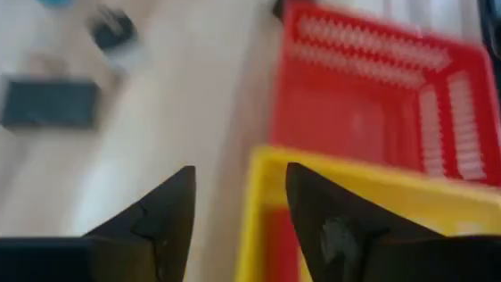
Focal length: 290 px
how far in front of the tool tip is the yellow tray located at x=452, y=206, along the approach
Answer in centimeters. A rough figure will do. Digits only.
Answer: 5
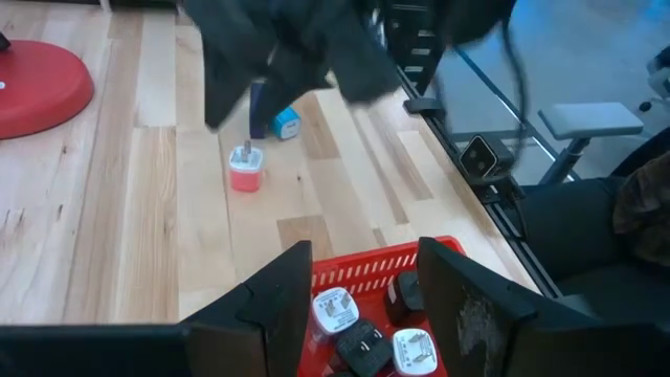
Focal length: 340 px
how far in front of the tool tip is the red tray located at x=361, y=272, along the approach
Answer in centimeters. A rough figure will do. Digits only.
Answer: 13
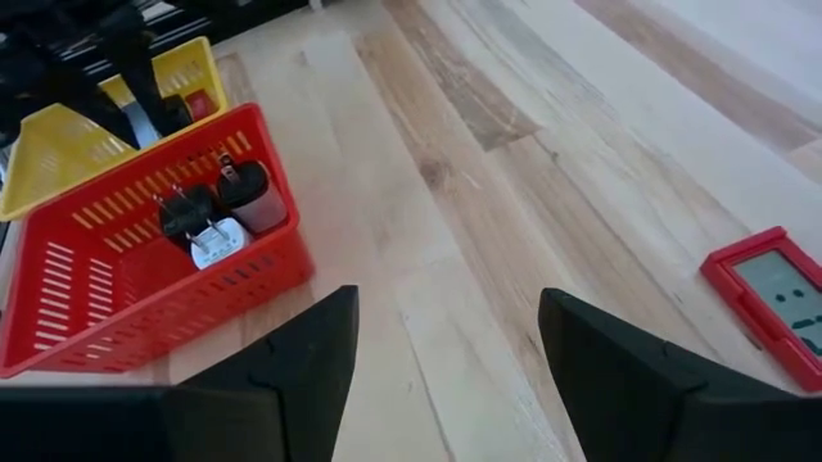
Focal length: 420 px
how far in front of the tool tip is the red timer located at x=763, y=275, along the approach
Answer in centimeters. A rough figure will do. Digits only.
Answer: 7
